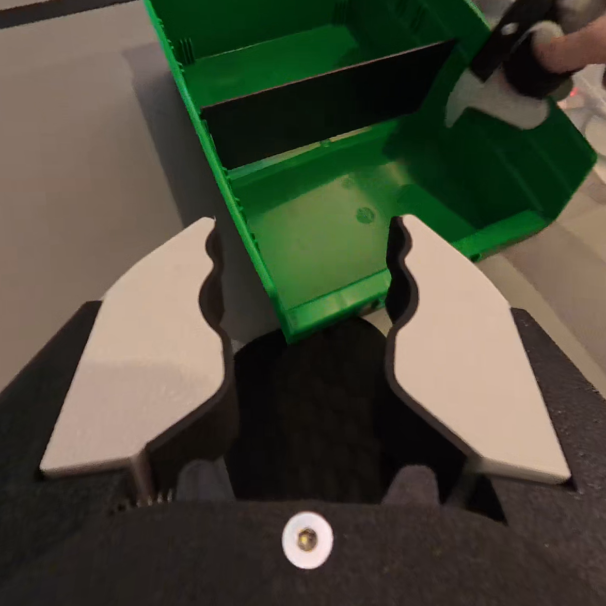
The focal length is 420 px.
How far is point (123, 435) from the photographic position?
6.8cm

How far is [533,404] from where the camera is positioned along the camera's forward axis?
0.236 feet

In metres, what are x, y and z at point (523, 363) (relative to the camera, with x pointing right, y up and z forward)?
(0.041, -0.010, 0.079)

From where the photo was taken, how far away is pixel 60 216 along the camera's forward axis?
1.046ft

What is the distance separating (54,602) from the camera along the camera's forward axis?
0.05 meters

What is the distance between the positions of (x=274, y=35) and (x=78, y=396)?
0.41 m

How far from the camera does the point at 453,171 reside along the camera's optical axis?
1.122 feet

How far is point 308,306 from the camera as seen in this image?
250mm

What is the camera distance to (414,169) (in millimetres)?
342

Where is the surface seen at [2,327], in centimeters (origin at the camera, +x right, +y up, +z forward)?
(-20.5, -1.3, 29.5)

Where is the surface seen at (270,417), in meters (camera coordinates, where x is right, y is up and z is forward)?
(-0.019, -0.068, 0.270)

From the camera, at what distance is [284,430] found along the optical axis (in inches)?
10.57

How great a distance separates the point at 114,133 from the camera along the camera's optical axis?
340mm
